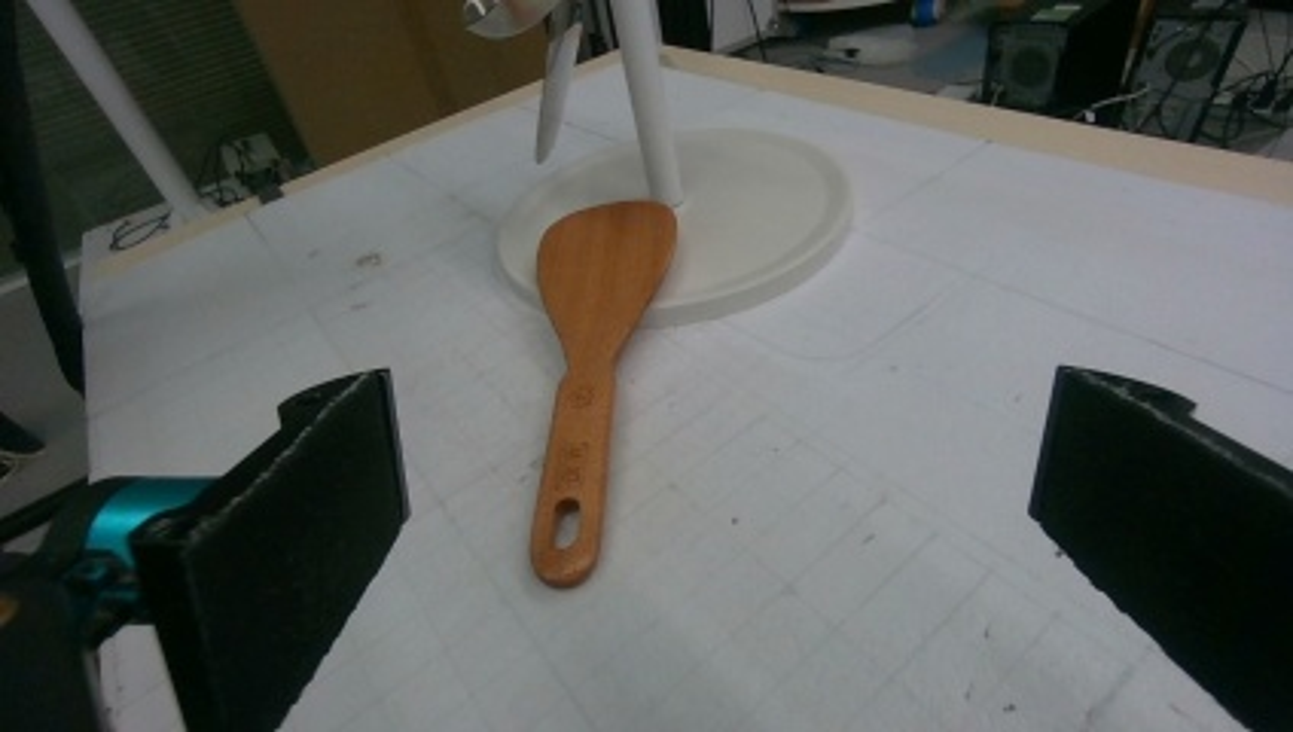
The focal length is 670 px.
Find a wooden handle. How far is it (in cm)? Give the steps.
Location: (562, 535)
Edges: (544, 472), (605, 479)
Size in pixels = √((605 − 544)² + (479 − 472)²) = 61 px
Actual size ≈ 2.3 cm
Depth = focal length × actual size ÷ size in pixels = 670 × 2.3 ÷ 61 = 25.3 cm
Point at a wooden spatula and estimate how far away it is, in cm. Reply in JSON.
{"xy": [608, 245], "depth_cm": 34.5}
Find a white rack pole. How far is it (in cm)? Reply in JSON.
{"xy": [77, 44], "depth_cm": 180.4}
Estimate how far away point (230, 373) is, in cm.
35.8
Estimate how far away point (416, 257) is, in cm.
42.2
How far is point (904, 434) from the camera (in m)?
0.245
